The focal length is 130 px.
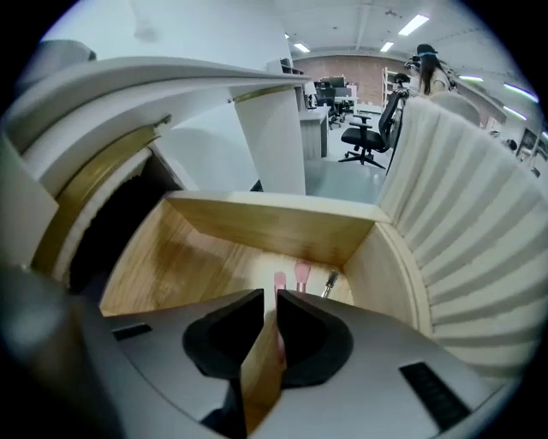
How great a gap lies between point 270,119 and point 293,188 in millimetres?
397

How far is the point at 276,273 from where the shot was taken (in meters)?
0.160

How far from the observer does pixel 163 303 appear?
160mm

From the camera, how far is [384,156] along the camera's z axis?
1.525 m

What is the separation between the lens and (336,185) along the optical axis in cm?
102.8

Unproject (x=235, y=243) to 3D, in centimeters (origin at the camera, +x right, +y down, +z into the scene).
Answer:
(-5.8, 3.1, 20.2)

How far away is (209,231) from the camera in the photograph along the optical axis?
0.678 ft

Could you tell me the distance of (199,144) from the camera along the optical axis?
1.876ft

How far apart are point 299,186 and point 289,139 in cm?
30.1

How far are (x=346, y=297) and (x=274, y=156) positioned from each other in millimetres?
615

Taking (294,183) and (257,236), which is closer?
(257,236)

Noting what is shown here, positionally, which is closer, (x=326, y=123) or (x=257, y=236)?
(x=257, y=236)

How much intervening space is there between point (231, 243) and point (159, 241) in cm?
11.4

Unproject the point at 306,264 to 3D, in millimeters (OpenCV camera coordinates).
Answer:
(45, 50, 158)

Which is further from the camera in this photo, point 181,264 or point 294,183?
point 294,183

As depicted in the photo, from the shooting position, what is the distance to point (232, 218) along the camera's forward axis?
0.456 ft

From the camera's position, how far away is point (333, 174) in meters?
1.132
